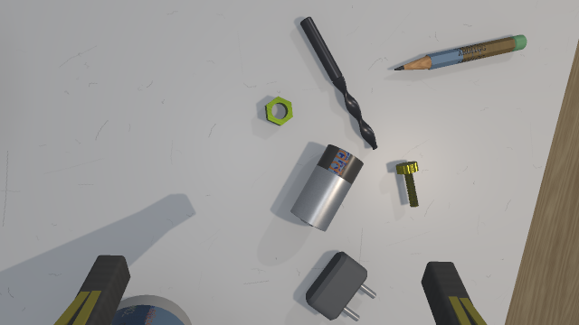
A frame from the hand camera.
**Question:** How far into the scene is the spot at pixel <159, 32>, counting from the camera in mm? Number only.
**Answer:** 233

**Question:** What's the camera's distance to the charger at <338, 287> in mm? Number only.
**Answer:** 249

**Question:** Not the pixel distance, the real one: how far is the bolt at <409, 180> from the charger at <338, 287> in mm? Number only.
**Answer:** 86

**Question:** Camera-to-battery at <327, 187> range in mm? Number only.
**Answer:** 233

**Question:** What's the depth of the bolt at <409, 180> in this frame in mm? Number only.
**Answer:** 261

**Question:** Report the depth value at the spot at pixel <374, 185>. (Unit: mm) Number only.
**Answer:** 266

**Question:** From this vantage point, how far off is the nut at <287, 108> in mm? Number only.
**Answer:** 244

